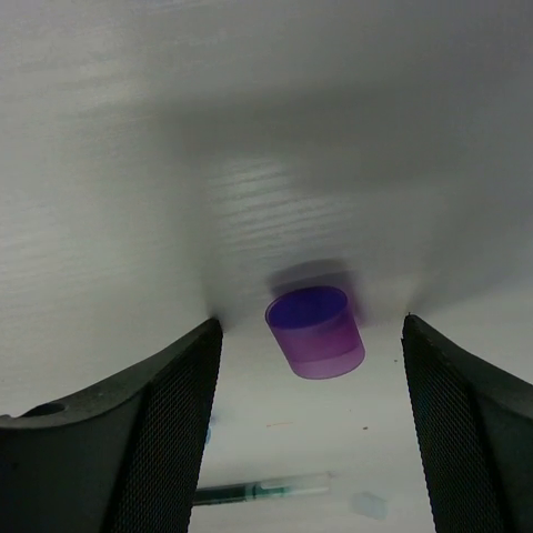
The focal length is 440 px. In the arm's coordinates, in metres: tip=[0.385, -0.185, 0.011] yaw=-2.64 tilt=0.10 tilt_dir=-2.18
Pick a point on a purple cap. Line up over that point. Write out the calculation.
Purple cap: at (310, 321)
Spot straight below the gripper: (307, 323)
Gap right in the picture ≈ 0.000 m
Gap up in the picture ≈ 0.015 m
Picture right, in the arm's axes = (cos(yaw), sin(yaw)) = (cos(-2.64), sin(-2.64)) = (-0.877, -0.481)
Picture up, in the arm's axes = (-sin(yaw), cos(yaw)) = (0.481, -0.877)
Move = gap right * picture right + gap up * picture up = 0.000 * (-0.877, -0.481) + 0.015 * (0.481, -0.877) = (0.007, -0.013) m
New position = tip + move = (0.385, -0.185) + (0.007, -0.013) = (0.392, -0.198) m
Distance to move = sqrt(0.007^2 + (-0.013)^2) = 0.015 m
Lined up to begin with (within 0.02 m)? 0.015 < 0.02, so yes
